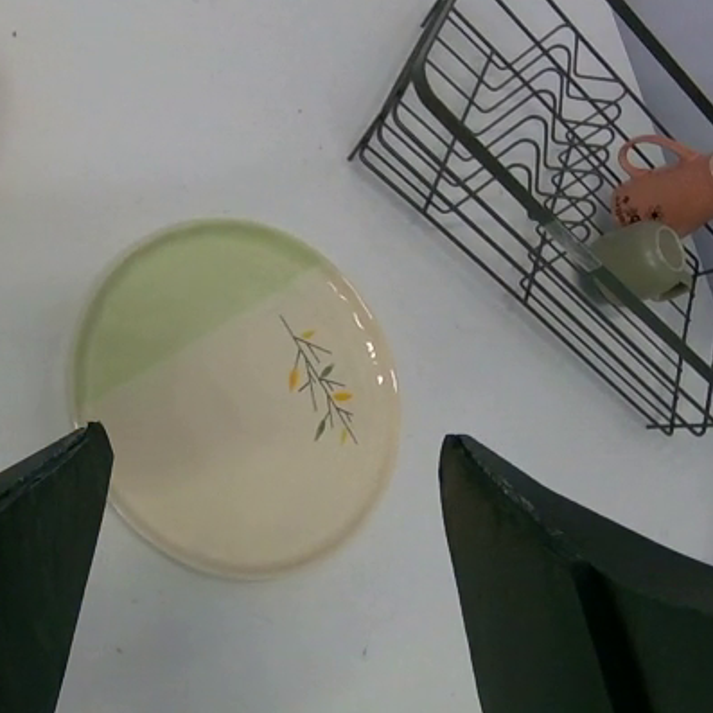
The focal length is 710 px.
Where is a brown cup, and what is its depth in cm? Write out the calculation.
Pixel: (681, 194)
Edge pixels: (669, 224), (685, 147)
Size in pixels = √((685 - 669)² + (224 - 147)²) = 79 px
Actual size ≈ 6.6 cm
Distance = focal length × actual size / size in pixels = 710 × 6.6 / 79 = 59.3 cm
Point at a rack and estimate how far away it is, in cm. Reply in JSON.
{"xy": [501, 128], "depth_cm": 60.6}
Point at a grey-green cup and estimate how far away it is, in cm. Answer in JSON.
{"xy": [645, 254], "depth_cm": 55.2}
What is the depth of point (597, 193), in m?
0.66
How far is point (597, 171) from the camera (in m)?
0.65
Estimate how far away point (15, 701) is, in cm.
10.3
